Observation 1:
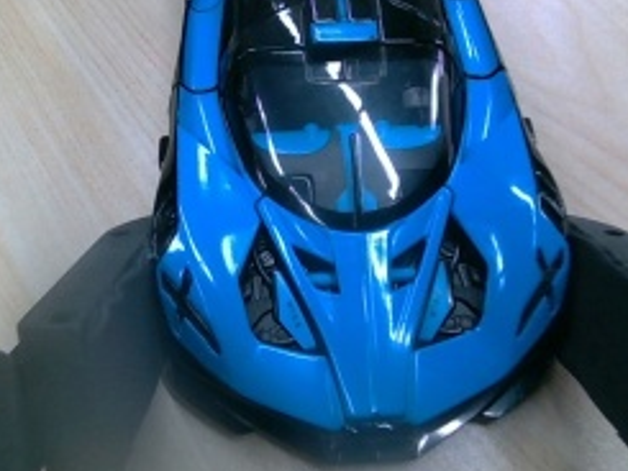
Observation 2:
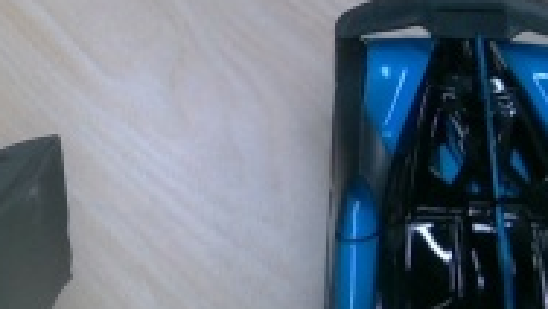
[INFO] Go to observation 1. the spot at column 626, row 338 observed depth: 2.8 inches.
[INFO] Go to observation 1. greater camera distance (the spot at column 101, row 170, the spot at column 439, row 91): The spot at column 101, row 170.
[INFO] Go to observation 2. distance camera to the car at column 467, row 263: 4.9 inches.
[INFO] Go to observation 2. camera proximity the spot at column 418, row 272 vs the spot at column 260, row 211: The spot at column 418, row 272.
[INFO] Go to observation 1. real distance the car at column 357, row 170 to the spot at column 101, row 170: 2.7 inches.
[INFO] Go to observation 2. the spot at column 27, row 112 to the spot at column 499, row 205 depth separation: 2.2 inches.
